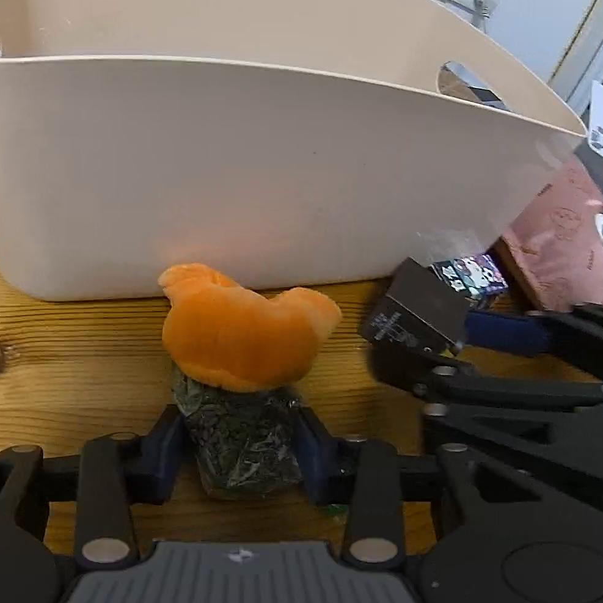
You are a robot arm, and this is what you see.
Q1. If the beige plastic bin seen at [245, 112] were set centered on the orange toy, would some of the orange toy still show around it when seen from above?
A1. no

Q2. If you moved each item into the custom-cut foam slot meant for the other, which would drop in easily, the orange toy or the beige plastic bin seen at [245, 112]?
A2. the orange toy

